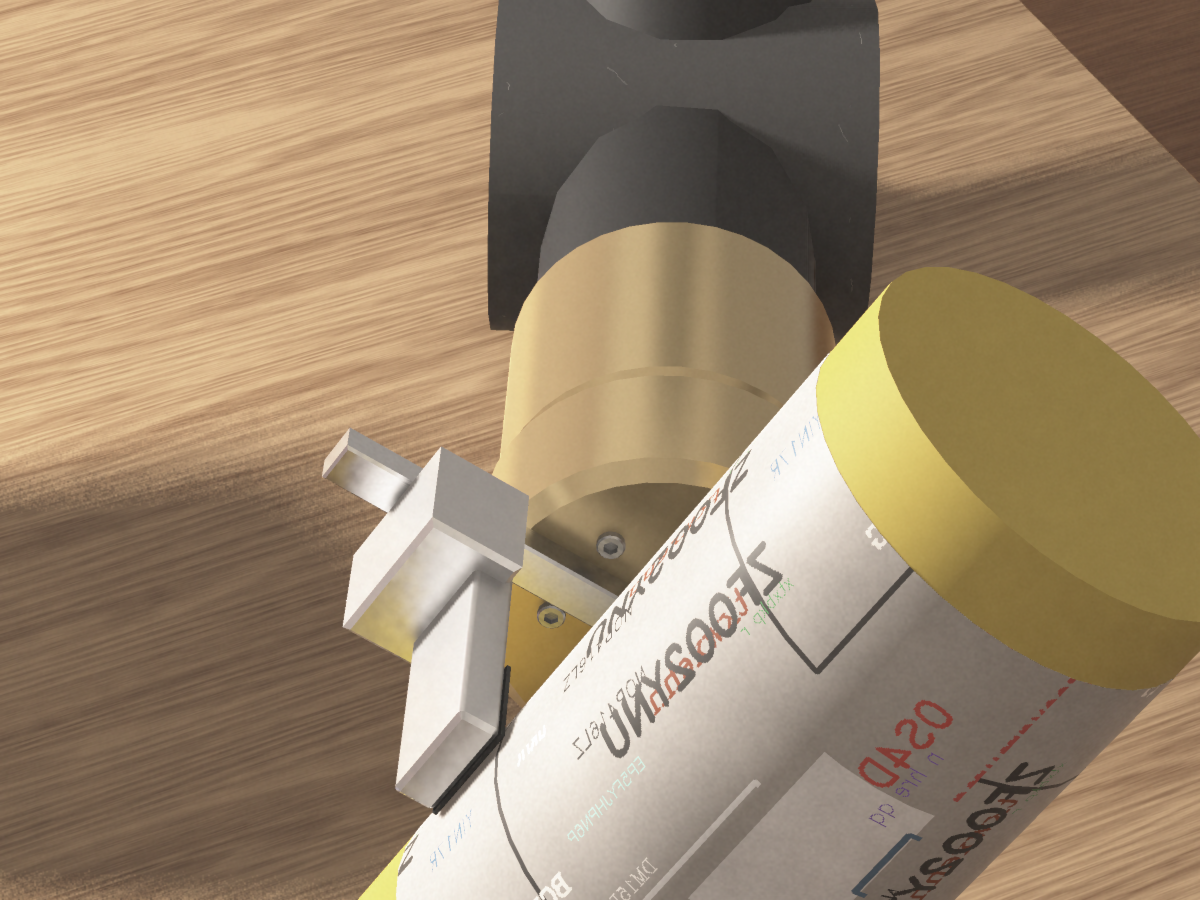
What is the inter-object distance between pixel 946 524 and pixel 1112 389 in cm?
5.8

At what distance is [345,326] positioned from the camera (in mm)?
1098

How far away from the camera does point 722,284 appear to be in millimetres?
697

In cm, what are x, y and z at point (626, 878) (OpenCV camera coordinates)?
(0.4, 6.3, 56.5)

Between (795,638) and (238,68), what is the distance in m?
0.677

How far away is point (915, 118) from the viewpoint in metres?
1.177

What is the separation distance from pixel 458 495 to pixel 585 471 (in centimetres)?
3.0

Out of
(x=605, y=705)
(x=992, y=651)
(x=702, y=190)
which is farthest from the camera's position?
(x=702, y=190)

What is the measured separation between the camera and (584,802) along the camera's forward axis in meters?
0.569

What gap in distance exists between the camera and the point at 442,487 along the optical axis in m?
0.626

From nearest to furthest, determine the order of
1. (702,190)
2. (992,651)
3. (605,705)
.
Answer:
(992,651) → (605,705) → (702,190)

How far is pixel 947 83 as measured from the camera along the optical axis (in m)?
1.191

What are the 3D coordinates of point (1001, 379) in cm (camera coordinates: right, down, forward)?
(5.8, -1.0, 55.3)

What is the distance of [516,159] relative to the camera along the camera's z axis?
0.755 metres

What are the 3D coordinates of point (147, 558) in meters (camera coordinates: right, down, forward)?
(-0.121, 0.029, 1.024)

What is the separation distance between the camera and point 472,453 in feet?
3.471

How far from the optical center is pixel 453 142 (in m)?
1.163

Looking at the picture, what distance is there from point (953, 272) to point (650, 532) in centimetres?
10.2

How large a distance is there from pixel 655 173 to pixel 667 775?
202 millimetres

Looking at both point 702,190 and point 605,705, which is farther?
point 702,190

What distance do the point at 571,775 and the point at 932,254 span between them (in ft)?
1.888

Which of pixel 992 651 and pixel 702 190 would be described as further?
pixel 702 190
